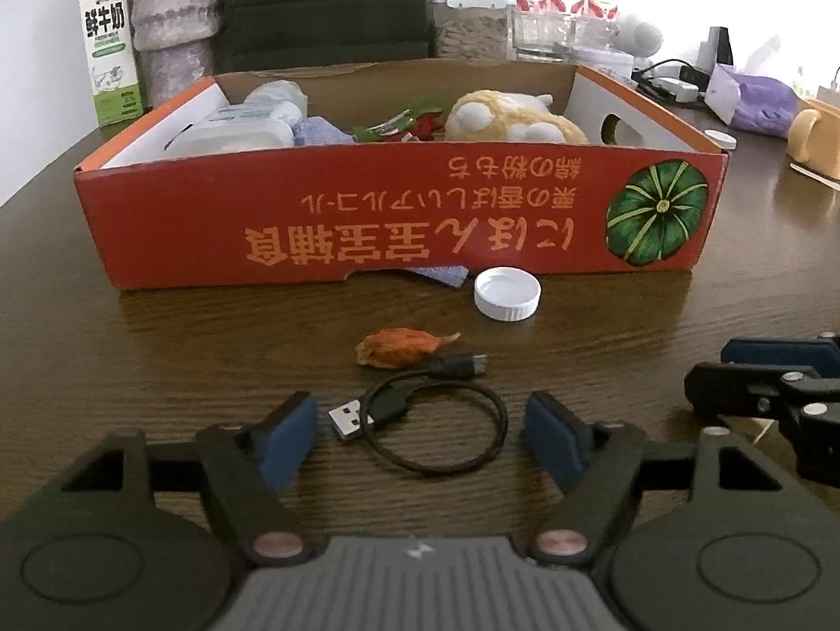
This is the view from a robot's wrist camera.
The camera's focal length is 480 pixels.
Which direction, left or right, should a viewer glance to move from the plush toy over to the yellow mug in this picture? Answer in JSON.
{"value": "right"}
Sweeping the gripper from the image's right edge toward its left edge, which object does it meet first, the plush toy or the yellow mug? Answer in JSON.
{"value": "the yellow mug"}
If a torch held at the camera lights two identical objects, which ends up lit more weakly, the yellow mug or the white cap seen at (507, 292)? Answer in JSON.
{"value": "the yellow mug"}
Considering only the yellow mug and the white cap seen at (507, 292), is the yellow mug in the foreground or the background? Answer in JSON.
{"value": "the background"}
